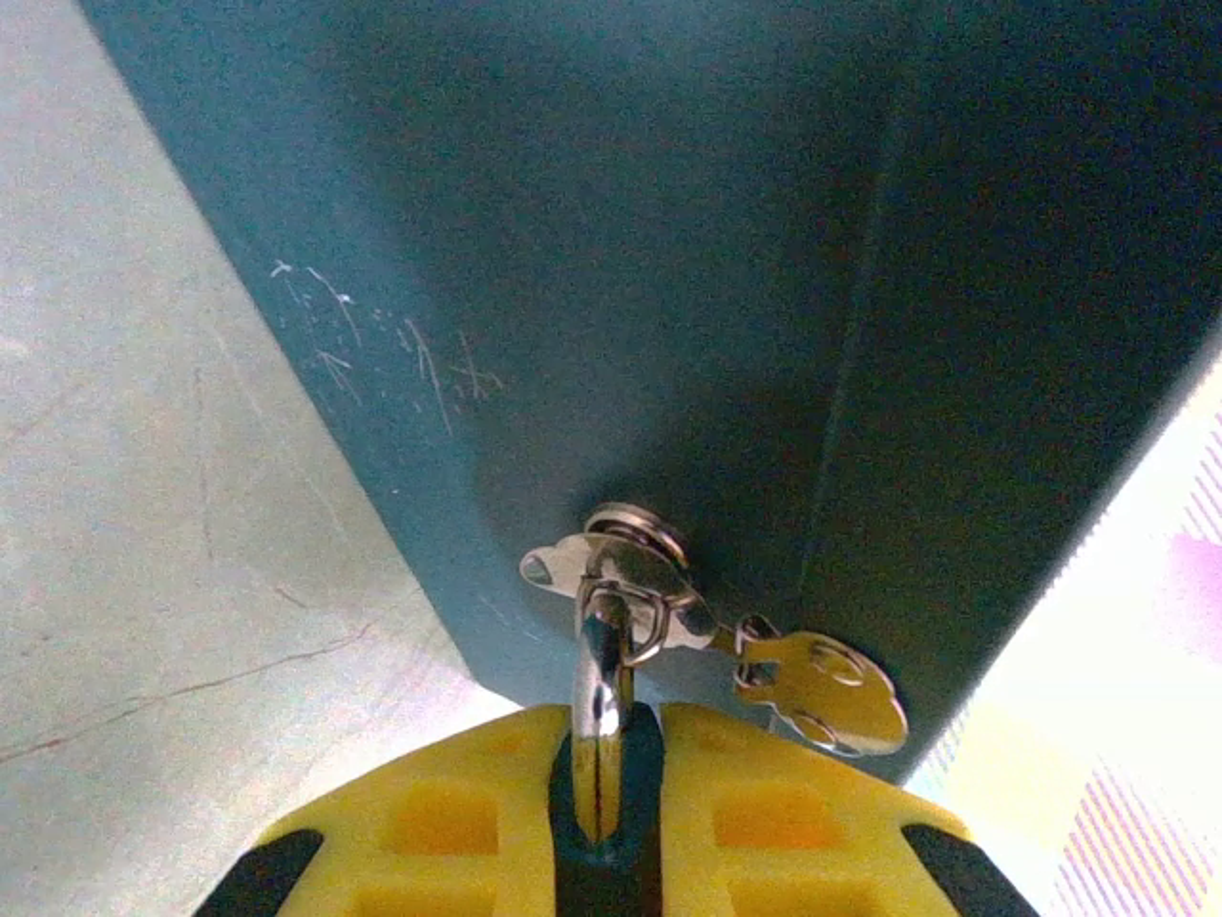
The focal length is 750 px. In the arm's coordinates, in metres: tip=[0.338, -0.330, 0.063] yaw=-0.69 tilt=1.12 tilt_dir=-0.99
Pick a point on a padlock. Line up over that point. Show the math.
Padlock: pixel (602, 698)
Spot straight below the gripper: (344, 621)
Gap right in the picture ≈ -0.008 m (measured in the arm's xy plane; from this camera angle, the point appears right of the landing spot)
Gap up in the picture ≈ 0.023 m (measured in the arm's xy plane; from this camera angle, the point appears below the landing spot)
Picture right, in the arm's axes = (cos(yaw), sin(yaw)) = (cos(-0.69), sin(-0.69)) = (0.771, -0.637)
Picture up, in the arm's axes = (-sin(yaw), cos(yaw)) = (0.637, 0.771)
Move = gap right · picture right + gap up · picture up = -0.008 · (0.771, -0.637) + 0.023 · (0.637, 0.771) = (0.008, 0.023) m
New position = tip + move = (0.338, -0.330) + (0.008, 0.023) = (0.346, -0.307) m
Distance to move = √(0.008² + 0.023²) = 0.024 m
Lined up already (within 0.02 m)? 0.024 ≥ 0.02, so no
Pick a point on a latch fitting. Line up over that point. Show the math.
Latch fitting: pixel (621, 562)
Spot straight below the gripper: (344, 621)
Gap right in the picture ≈ 0.004 m
Gap up in the picture ≈ 0.029 m
Picture right, in the arm's axes = (cos(yaw), sin(yaw)) = (cos(-0.69), sin(-0.69)) = (0.771, -0.637)
Picture up, in the arm's axes = (-sin(yaw), cos(yaw)) = (0.637, 0.771)
Move = gap right · picture right + gap up · picture up = 0.004 · (0.771, -0.637) + 0.029 · (0.637, 0.771) = (0.022, 0.020) m
New position = tip + move = (0.338, -0.330) + (0.022, 0.020) = (0.360, -0.310) m
Distance to move = √(0.022² + 0.020²) = 0.030 m
Lined up already (within 0.02 m)? 0.030 ≥ 0.02, so no
